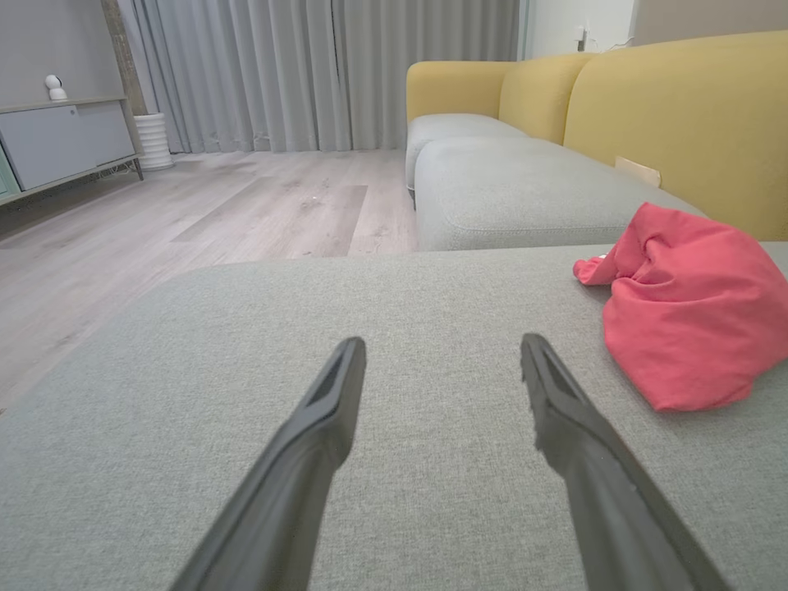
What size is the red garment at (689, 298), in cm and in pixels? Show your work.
Physical span ≈ 14.3 cm
Endpoints: (628, 228), (757, 376)
Apparent span = sqrt((757 - 628)^2 + (376 - 228)^2) = 196 px
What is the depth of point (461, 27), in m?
3.311
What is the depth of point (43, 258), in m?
1.469
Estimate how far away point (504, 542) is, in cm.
19.8
